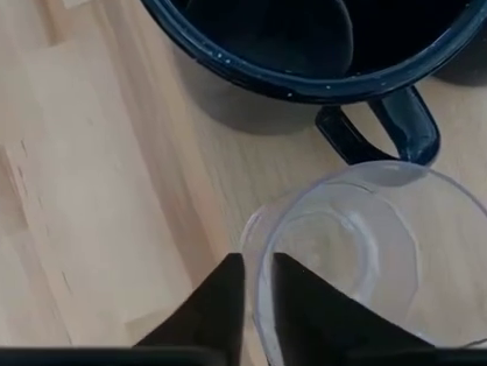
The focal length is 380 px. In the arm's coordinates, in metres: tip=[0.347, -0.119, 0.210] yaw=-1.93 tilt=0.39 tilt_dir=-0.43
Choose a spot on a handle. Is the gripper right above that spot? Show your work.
Handle: pixel (401, 111)
Going straight down, the gripper lands at: (245, 247)
Error right in the image ~ 0.043 m
Error up in the image ~ 0.046 m
Image right, in the arm's axes = (cos(yaw), sin(yaw)) = (cos(-1.93), sin(-1.93)) = (-0.352, -0.936)
Image up, in the arm's axes = (-sin(yaw), cos(yaw)) = (0.936, -0.352)
Move = error right * image right + error up * image up = 0.043 * (-0.352, -0.936) + 0.046 * (0.936, -0.352) = (0.028, -0.056) m
New position = tip + move = (0.347, -0.119) + (0.028, -0.056) = (0.375, -0.175) m
Length of the move = sqrt(0.028**2 + (-0.056)**2) = 0.063 m
Lined up (within 0.02 m)? 0.063 >= 0.02, so no
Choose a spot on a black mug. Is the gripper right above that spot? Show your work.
Black mug: pixel (301, 100)
Going straight down, the gripper lands at: (245, 247)
Error right in the image ~ 0.007 m
Error up in the image ~ 0.043 m
Image right, in the arm's axes = (cos(yaw), sin(yaw)) = (cos(-1.93), sin(-1.93)) = (-0.352, -0.936)
Image up, in the arm's axes = (-sin(yaw), cos(yaw)) = (0.936, -0.352)
Move = error right * image right + error up * image up = 0.007 * (-0.352, -0.936) + 0.043 * (0.936, -0.352) = (0.038, -0.022) m
New position = tip + move = (0.347, -0.119) + (0.038, -0.022) = (0.385, -0.141) m
Length of the move = sqrt(0.038**2 + (-0.022)**2) = 0.044 m
Lined up (within 0.02 m)? 0.044 >= 0.02, so no
